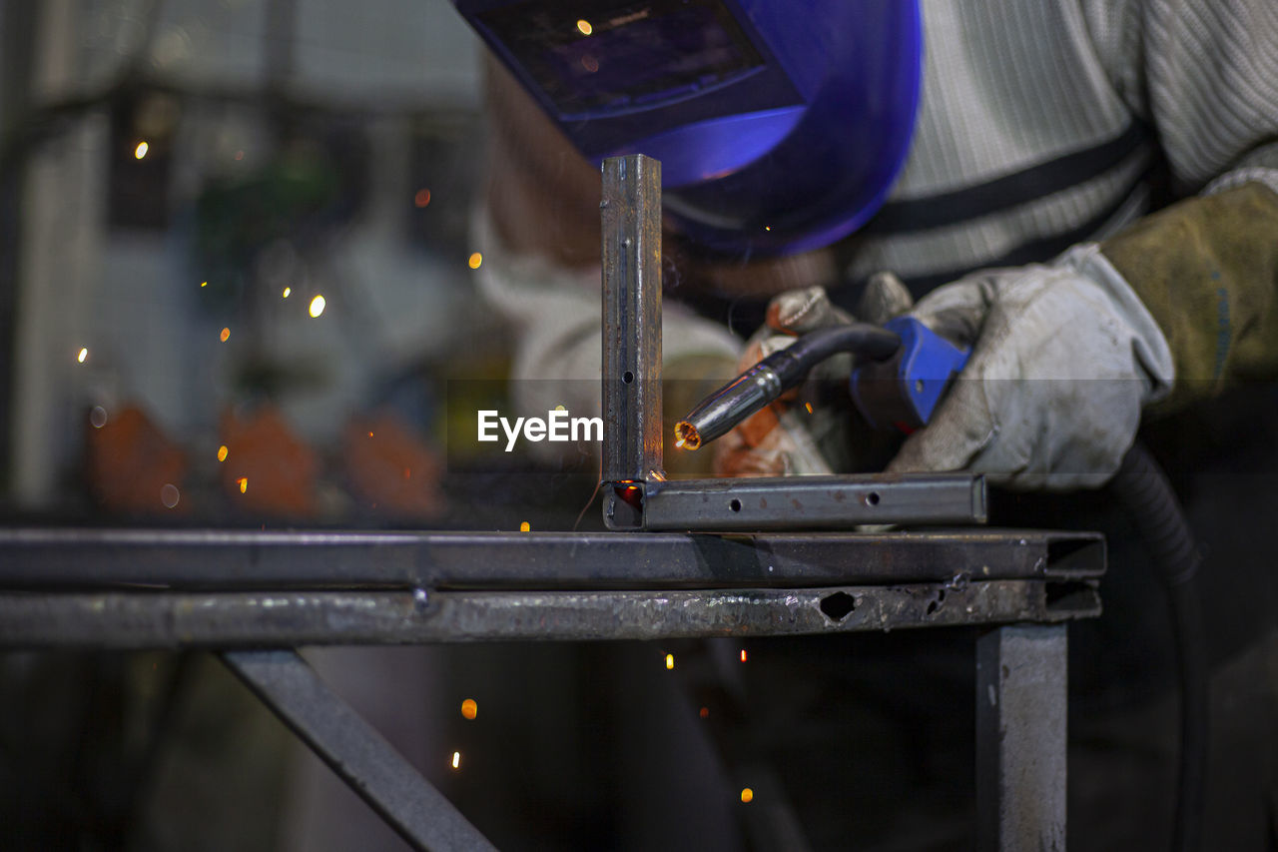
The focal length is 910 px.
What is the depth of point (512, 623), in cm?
35.0
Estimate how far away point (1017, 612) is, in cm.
45.1
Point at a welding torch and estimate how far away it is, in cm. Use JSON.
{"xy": [875, 381], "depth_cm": 56.3}
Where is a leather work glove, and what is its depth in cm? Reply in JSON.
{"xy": [1043, 374], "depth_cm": 57.3}
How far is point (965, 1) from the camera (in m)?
0.607
